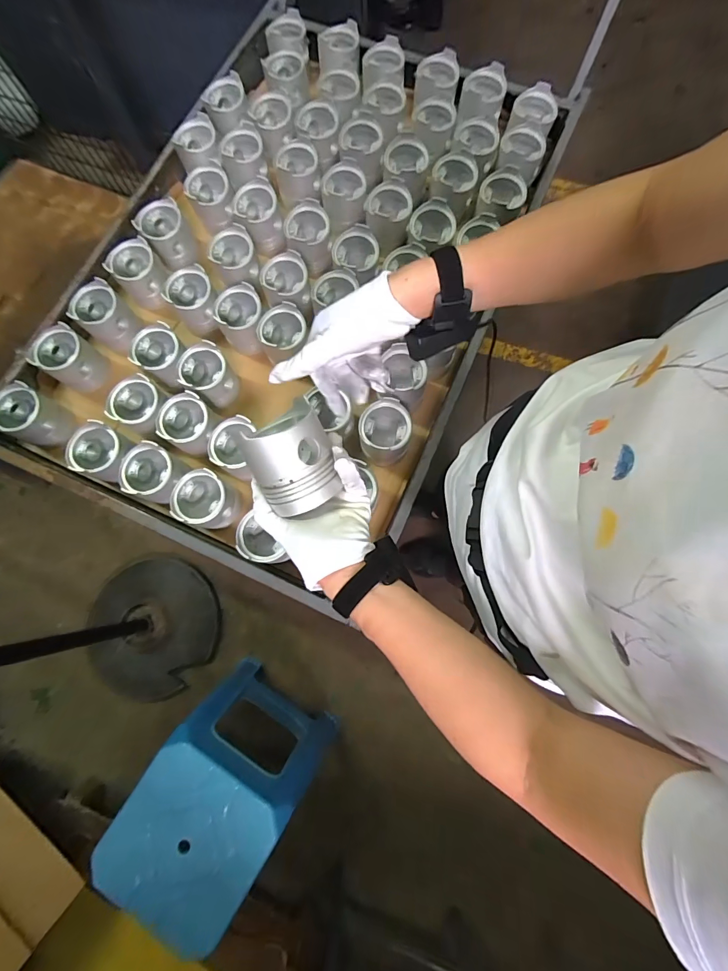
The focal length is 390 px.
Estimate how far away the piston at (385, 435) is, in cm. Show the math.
Endpoints: (384, 396), (384, 466)
True size ≈ 11.7 cm
Size in the image = 466 − 396 = 70 px
Depth = focal length × true size / size in the image = 390 × 11.7 / 70 = 65.2 cm
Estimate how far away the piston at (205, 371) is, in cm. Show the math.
Endpoints: (188, 348), (229, 407)
True size ≈ 12.8 cm
Size in the image = √((229 − 188)² + (407 − 348)²) = 72 px
Depth = focal length × true size / size in the image = 390 × 12.8 / 72 = 69.3 cm
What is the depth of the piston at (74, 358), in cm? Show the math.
Endpoints: (37, 336), (107, 384)
True size ≈ 15.3 cm
Size in the image = √((107 − 37)² + (384 − 336)²) = 85 px
Depth = focal length × true size / size in the image = 390 × 15.3 / 85 = 70.2 cm
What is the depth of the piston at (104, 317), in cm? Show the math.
Endpoints: (72, 297), (131, 347)
True size ≈ 14.4 cm
Size in the image = √((131 − 72)² + (347 − 297)²) = 77 px
Depth = focal length × true size / size in the image = 390 × 14.4 / 77 = 72.9 cm
